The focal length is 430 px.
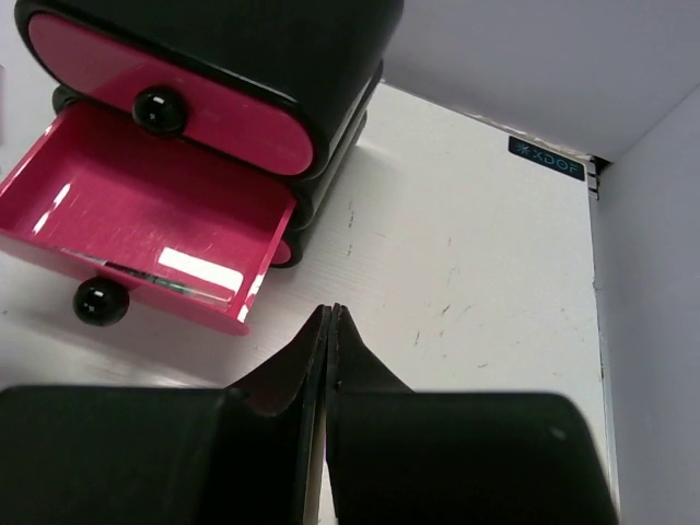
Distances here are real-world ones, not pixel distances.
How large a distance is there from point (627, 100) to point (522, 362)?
1.223ft

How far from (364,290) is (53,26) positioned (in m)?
0.286

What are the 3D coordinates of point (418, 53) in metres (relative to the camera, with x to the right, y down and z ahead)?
(0.087, -0.278, 0.548)

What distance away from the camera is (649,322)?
0.439m

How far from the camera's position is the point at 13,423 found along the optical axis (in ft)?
0.106

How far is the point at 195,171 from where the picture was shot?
1.029ft

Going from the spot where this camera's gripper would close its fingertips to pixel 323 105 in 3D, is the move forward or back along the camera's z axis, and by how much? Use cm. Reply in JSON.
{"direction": "forward", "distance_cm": 9.8}

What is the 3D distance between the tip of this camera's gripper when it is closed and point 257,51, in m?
0.175

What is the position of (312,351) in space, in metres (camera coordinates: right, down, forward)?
(-0.009, 0.019, 0.101)

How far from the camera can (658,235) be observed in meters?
0.468

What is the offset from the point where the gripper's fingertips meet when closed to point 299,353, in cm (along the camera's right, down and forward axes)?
(-0.6, 0.3, -4.9)

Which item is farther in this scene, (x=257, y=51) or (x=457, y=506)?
(x=257, y=51)

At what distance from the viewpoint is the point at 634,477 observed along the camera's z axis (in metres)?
0.364

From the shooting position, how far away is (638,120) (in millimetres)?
544

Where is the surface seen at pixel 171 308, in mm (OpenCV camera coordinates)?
(-115, 26, 274)

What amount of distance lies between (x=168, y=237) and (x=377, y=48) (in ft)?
0.669

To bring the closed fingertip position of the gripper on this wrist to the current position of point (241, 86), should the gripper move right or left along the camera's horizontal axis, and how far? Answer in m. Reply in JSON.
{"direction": "left", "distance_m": 0.053}

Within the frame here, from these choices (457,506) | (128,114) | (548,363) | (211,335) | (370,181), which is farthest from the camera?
(370,181)

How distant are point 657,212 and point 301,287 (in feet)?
1.357

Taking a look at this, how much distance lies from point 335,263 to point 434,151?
8.30 inches

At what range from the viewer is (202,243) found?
30.6cm

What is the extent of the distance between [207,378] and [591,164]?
1.852 ft

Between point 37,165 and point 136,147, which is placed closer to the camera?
point 37,165

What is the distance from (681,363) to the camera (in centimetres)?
38.8

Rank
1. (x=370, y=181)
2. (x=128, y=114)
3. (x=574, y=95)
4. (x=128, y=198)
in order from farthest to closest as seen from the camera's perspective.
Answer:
(x=574, y=95) > (x=370, y=181) > (x=128, y=198) > (x=128, y=114)

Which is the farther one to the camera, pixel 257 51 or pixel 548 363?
pixel 548 363

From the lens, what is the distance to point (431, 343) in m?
0.385
